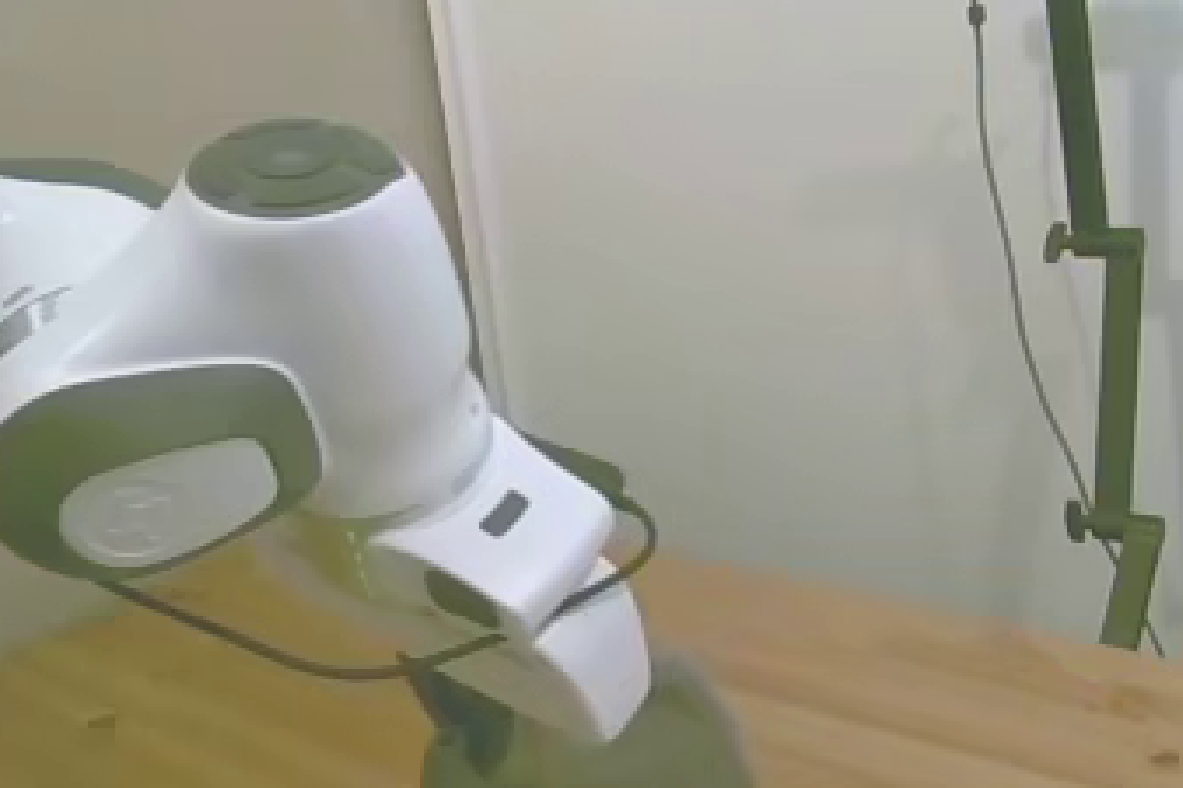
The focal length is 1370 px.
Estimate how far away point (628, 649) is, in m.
0.544
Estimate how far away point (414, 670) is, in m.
0.631
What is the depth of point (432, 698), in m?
0.638
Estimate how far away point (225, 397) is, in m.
0.441
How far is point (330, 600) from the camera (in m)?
0.619
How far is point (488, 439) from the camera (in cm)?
52.9
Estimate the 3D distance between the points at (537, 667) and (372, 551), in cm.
8.5
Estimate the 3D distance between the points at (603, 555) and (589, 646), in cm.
3.6
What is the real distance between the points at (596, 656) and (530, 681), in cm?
4.1
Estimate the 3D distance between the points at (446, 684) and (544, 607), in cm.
13.7
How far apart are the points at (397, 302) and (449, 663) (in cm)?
19.7
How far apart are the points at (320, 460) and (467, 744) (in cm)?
23.4
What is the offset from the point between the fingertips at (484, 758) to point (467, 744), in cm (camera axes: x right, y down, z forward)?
-0.7, -1.5, -2.7
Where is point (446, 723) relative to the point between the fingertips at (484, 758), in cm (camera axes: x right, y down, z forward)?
-1.7, -2.5, -2.7
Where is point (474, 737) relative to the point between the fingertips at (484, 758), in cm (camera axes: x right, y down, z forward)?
-0.3, -2.1, -3.6
